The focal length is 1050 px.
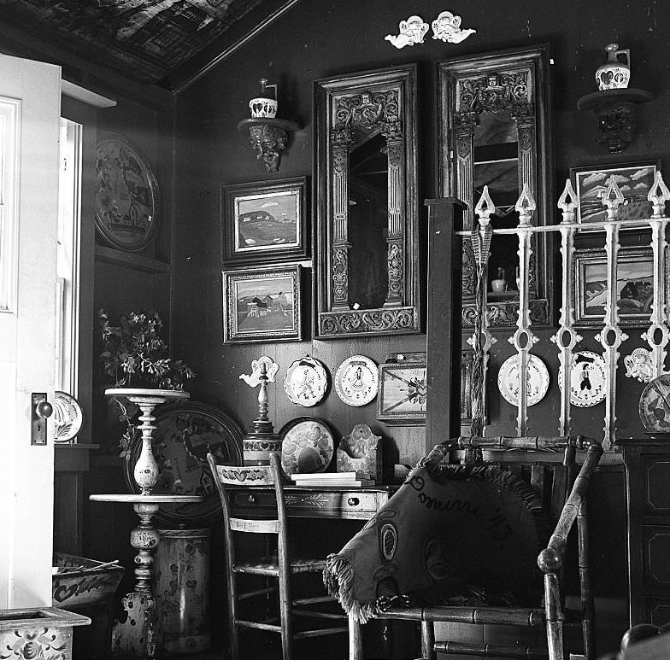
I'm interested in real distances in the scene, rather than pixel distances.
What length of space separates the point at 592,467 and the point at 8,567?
223cm

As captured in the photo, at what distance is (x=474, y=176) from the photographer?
553 cm

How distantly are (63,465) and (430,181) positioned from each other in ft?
8.03

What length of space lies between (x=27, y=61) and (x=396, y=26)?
236 cm

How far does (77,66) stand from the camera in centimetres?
585

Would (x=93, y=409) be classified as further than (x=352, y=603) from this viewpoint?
Yes

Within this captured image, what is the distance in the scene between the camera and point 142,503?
5.27 m

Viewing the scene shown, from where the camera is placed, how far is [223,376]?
6136 millimetres

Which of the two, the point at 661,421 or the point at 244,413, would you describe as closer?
the point at 661,421

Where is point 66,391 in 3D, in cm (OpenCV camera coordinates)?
(-140, 32, 546)

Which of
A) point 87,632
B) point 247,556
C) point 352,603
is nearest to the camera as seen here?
point 352,603

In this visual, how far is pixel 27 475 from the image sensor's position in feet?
13.4

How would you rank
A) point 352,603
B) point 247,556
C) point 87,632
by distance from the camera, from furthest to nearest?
point 247,556, point 87,632, point 352,603

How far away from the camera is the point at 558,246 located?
17.3 feet

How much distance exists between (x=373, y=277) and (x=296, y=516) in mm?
1398

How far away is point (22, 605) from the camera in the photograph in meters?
4.02

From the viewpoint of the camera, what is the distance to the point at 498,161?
5508 millimetres

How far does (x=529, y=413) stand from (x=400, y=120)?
175 centimetres

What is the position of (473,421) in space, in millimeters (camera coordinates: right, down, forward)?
(548, 363, 4158)

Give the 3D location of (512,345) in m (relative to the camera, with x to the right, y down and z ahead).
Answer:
(0.90, 0.08, 5.36)

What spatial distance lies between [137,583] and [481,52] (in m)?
3.30

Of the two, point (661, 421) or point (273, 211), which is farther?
point (273, 211)

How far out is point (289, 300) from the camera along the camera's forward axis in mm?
5947
